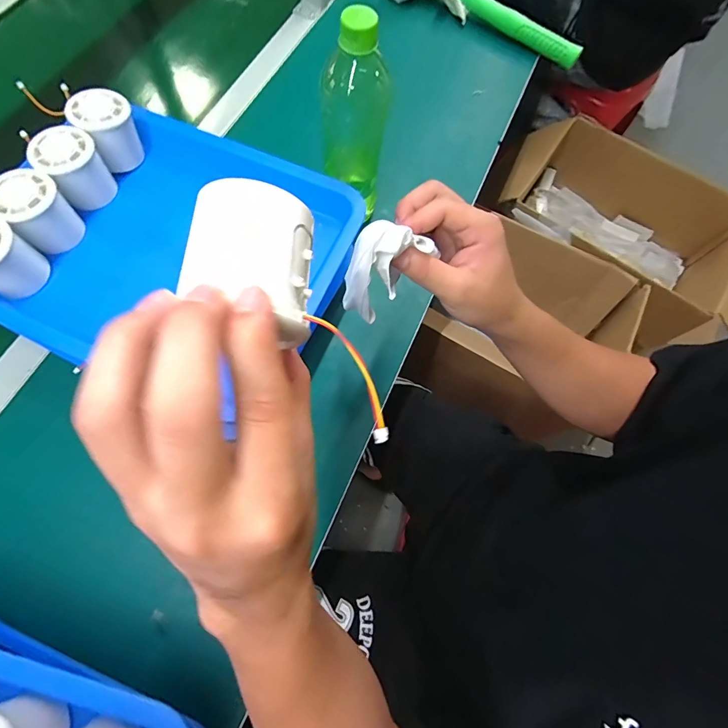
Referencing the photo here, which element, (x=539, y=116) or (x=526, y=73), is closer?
(x=526, y=73)

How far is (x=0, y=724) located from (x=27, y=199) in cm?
37.9

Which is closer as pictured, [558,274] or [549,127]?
[558,274]

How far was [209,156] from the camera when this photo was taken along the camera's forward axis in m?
0.406

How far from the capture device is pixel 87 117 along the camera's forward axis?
0.360 metres

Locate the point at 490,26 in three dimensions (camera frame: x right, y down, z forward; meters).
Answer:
(0.205, -0.548, 0.623)

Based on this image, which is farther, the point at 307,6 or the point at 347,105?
the point at 307,6

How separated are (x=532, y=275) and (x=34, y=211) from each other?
92.5cm

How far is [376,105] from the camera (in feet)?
1.171

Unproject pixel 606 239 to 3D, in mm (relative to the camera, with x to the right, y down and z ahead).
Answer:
(705, -364, 1151)

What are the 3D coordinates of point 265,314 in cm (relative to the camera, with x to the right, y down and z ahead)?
(-3.3, -1.6, 12.7)

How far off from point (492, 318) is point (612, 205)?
1137 mm

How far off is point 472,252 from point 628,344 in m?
0.866

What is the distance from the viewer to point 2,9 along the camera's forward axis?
63.4 centimetres

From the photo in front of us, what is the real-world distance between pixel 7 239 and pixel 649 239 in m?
1.451

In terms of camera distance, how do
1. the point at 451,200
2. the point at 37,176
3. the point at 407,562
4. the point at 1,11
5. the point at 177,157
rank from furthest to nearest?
the point at 1,11 → the point at 407,562 → the point at 177,157 → the point at 37,176 → the point at 451,200

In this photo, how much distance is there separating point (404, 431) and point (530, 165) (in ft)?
3.420

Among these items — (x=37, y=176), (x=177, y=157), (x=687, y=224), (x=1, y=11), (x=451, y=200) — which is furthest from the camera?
(x=687, y=224)

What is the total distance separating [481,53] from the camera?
0.611 m

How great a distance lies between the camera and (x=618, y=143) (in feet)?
3.325

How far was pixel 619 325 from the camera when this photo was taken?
0.939 meters

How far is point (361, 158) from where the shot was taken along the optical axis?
43.5 centimetres

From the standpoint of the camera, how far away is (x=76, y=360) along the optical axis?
1.117ft
